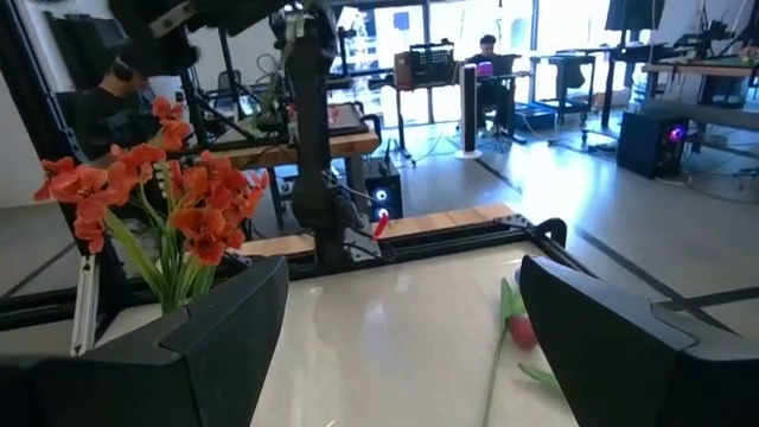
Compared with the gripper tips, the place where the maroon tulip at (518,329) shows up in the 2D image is lower.
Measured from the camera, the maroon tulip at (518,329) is 471 mm away.
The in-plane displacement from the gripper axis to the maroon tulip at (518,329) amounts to 160 mm to the right and 246 mm down.
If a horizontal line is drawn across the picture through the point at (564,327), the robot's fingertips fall above it.
